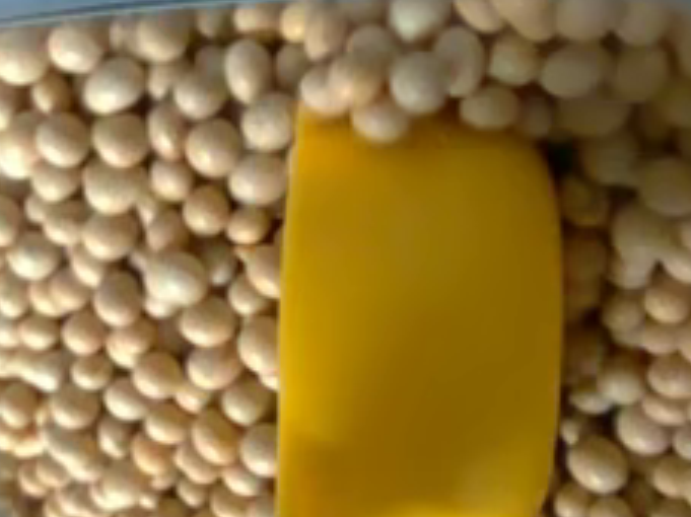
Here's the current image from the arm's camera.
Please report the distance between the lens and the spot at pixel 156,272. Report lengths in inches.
Around 5.2in.
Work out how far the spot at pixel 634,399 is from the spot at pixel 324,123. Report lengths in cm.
Just about 4.8cm.
